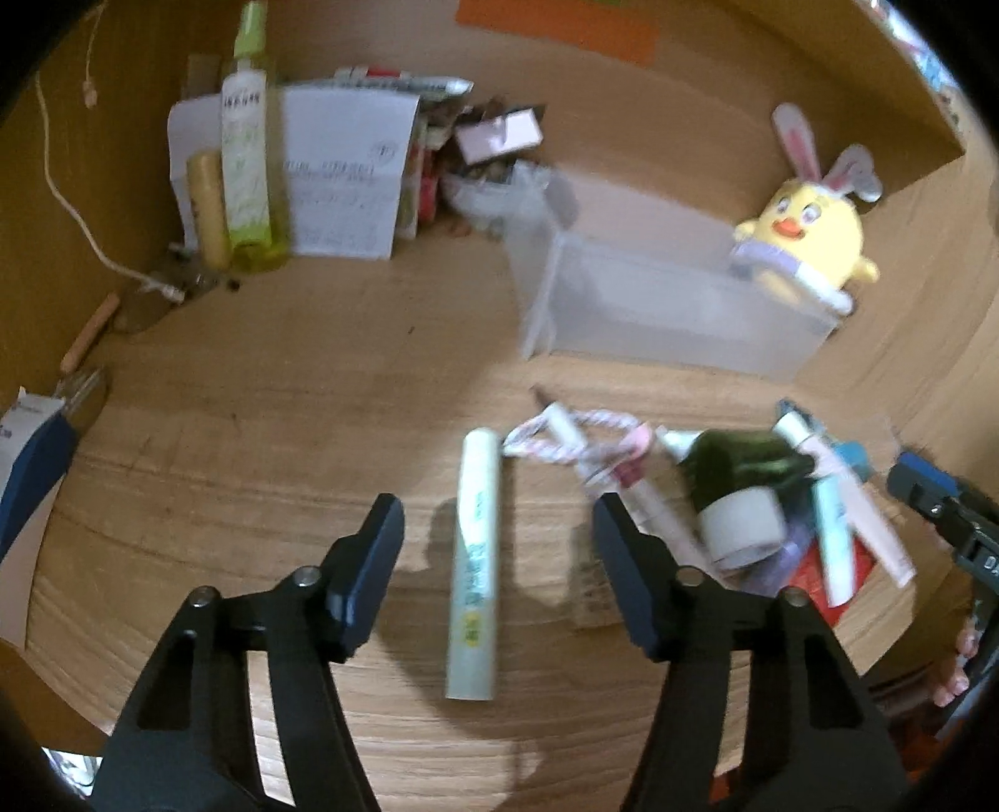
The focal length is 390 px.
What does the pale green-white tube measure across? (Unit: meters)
0.016 metres
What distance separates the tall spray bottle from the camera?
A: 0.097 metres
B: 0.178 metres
B
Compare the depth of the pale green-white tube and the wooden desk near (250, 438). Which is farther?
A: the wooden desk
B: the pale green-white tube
A
